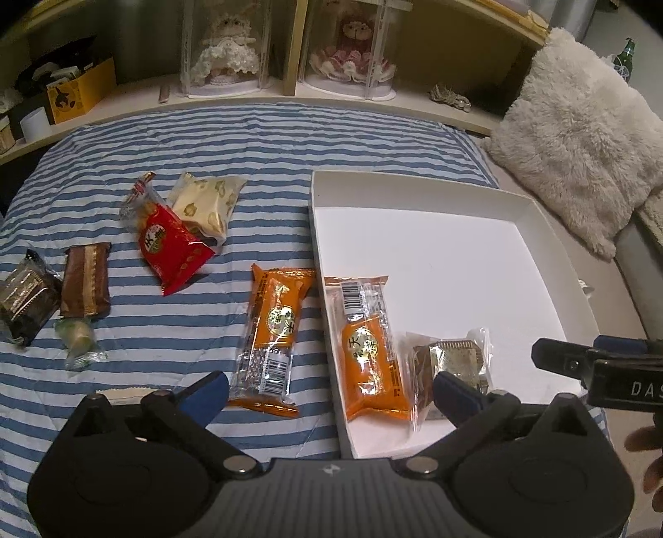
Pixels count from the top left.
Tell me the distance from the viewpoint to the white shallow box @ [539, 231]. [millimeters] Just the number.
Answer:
356
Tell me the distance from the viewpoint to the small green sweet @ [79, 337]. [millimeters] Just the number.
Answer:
196
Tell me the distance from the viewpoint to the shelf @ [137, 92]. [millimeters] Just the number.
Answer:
438
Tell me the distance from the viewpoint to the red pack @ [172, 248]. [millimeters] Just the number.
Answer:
242
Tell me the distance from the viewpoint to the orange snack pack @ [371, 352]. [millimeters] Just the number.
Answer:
235
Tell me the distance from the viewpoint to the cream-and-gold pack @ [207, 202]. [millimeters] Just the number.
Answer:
276
